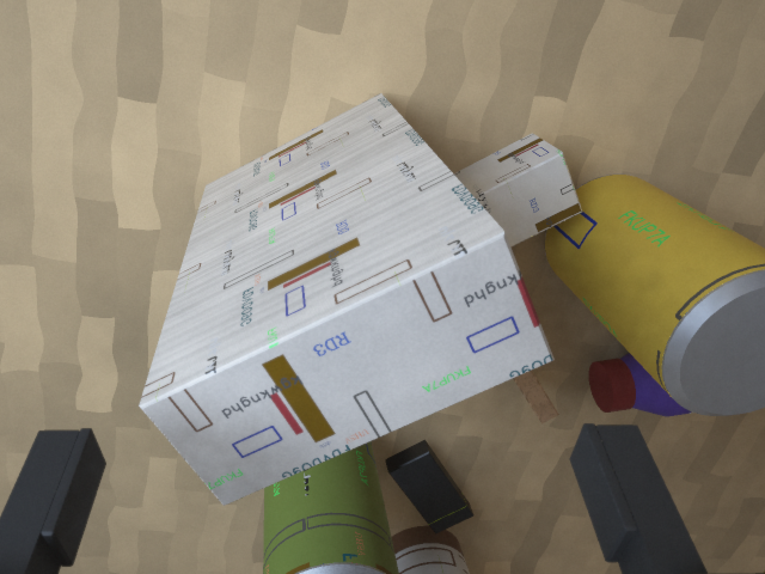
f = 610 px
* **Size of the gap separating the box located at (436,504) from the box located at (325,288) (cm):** 17
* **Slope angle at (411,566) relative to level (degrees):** 90
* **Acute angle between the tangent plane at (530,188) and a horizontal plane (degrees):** 0
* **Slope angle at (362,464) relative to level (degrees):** 90
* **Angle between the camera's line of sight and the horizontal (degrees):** 61
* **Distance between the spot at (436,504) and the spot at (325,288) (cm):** 30
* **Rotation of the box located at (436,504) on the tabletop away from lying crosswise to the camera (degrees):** 61
